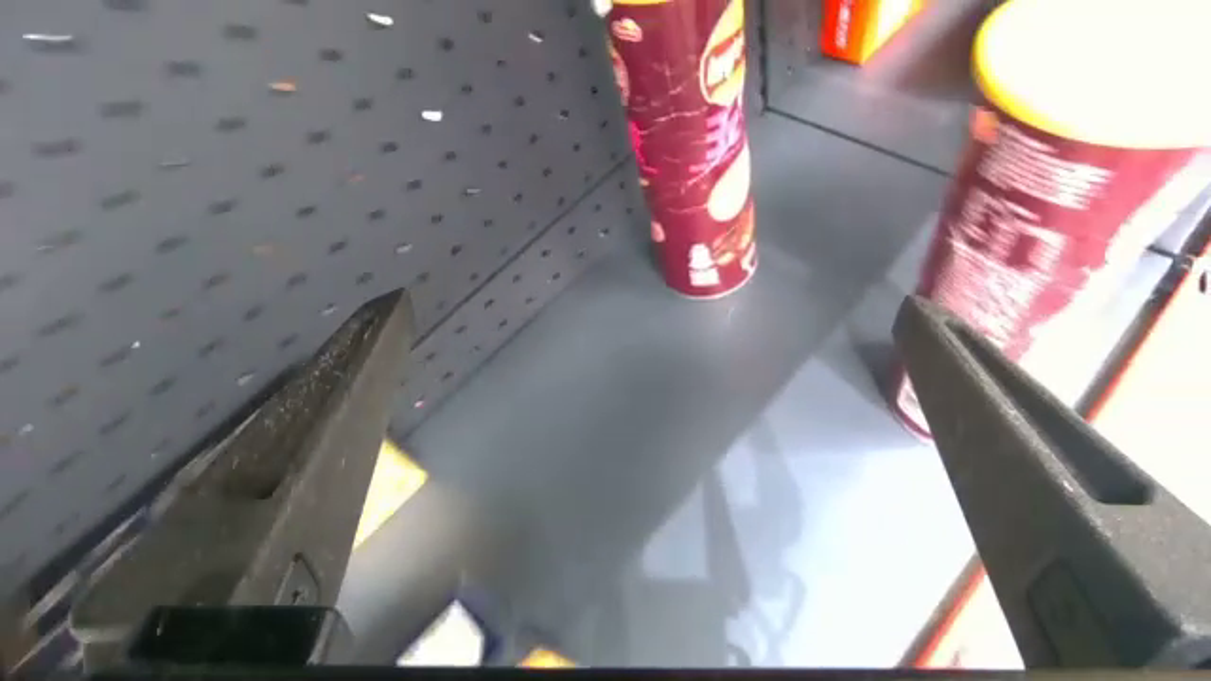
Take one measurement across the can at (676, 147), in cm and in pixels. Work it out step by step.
Actual size ~ 5.8 cm
Opposite edges: (633, 151), (747, 143)
Apparent size = sqrt((747 - 633)**2 + (151 - 143)**2) = 114 px
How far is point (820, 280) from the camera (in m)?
0.40
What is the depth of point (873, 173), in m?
0.45
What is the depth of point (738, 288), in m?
0.40
